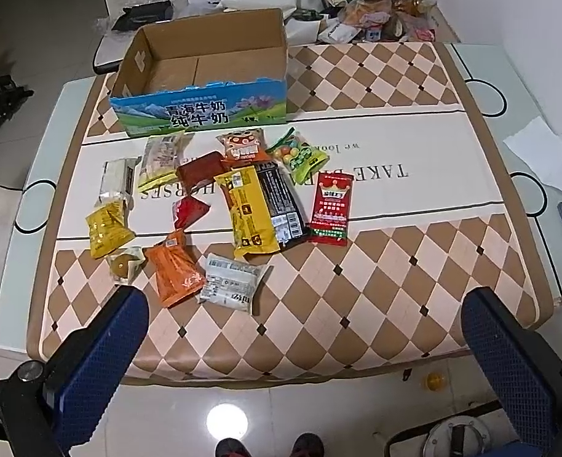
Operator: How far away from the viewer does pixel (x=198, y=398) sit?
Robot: about 117.3 centimeters
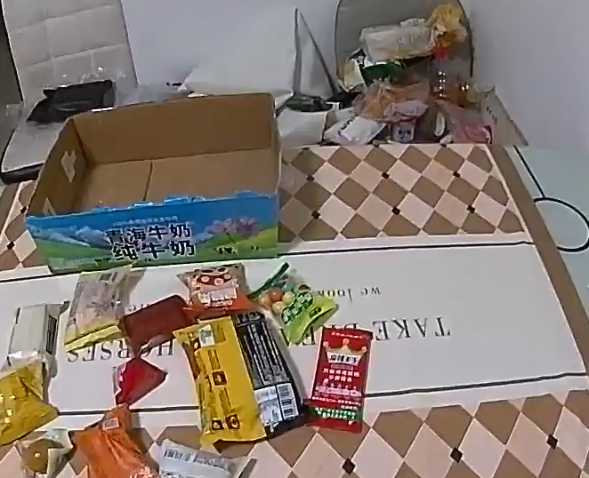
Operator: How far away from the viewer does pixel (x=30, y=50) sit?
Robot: about 160.8 centimeters
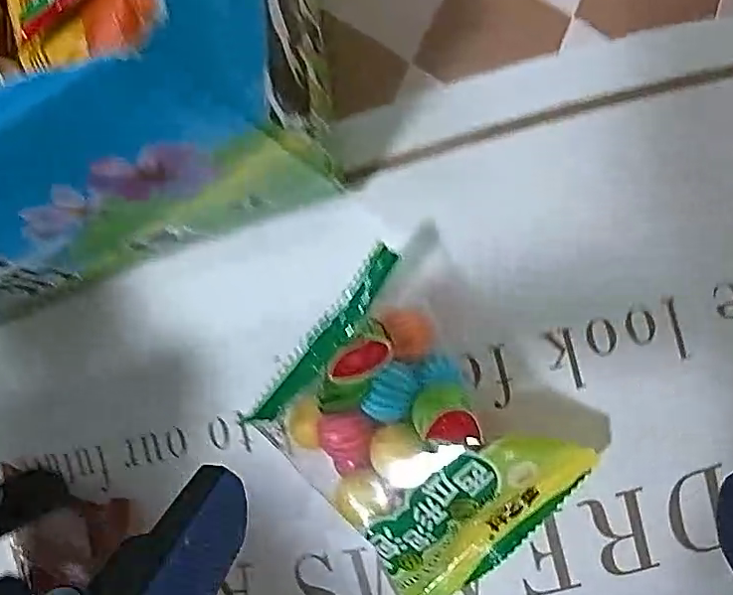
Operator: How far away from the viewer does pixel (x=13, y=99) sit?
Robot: about 10.3 centimeters
